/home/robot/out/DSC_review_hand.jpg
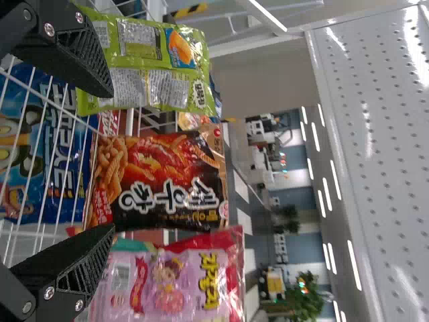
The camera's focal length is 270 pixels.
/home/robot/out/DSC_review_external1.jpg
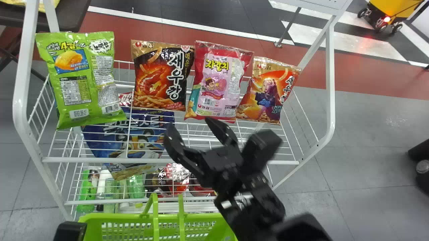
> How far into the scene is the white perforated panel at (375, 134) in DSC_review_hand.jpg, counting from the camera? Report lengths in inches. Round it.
about 14 inches
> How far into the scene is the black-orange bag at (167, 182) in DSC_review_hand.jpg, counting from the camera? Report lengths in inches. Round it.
about 14 inches
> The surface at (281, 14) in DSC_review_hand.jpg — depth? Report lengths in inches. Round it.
about 73 inches
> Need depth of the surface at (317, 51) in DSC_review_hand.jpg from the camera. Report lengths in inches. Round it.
about 17 inches
